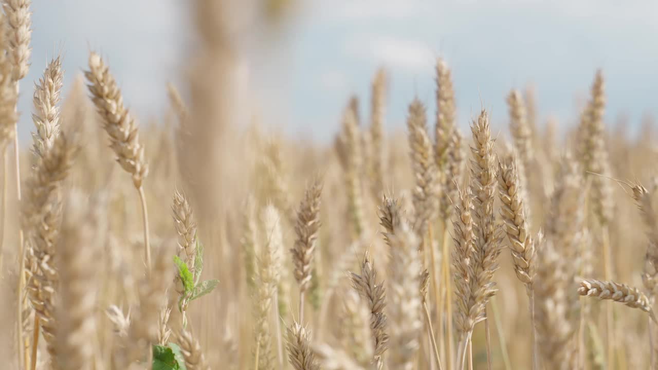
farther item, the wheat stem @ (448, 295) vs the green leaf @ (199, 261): wheat stem
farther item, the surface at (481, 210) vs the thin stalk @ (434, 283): thin stalk @ (434, 283)
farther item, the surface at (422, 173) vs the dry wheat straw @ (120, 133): surface at (422, 173)
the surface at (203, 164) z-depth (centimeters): 30.0
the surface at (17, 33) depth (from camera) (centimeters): 30.9
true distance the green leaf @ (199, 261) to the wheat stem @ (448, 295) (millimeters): 155
